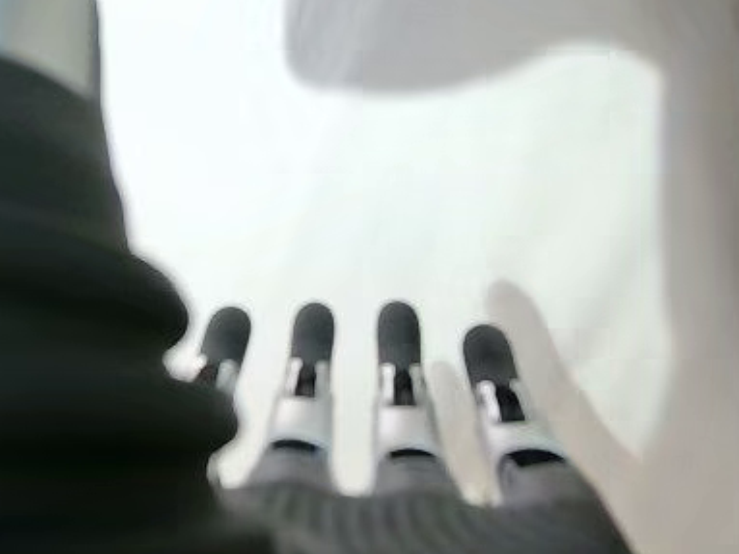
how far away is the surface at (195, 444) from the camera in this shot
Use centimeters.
6.3 cm
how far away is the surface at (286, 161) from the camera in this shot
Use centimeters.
25.2 cm
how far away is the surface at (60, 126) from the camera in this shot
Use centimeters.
6.1 cm
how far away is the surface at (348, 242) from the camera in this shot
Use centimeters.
24.7 cm
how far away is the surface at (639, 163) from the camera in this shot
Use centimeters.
22.2 cm
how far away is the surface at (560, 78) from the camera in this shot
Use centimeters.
22.4 cm
